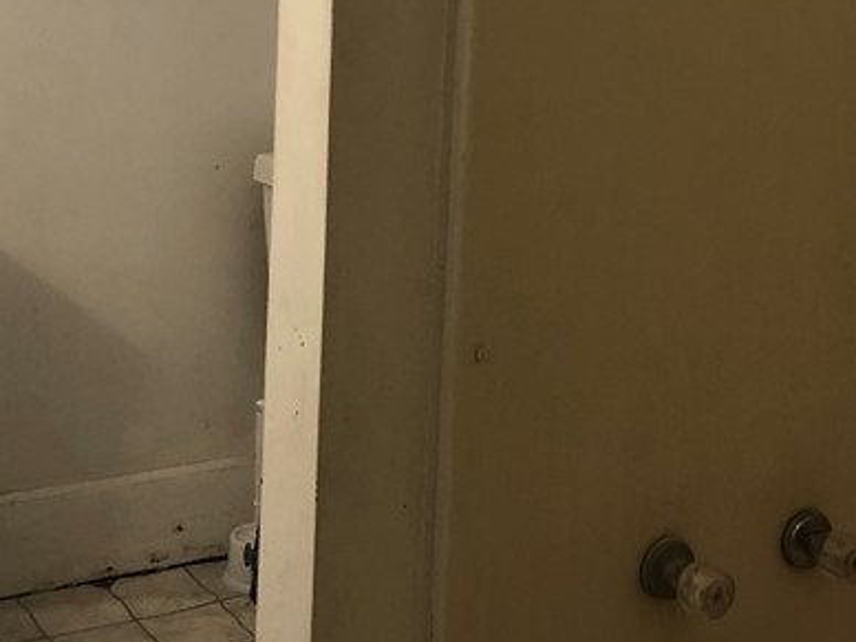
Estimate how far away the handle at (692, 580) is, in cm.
205.2
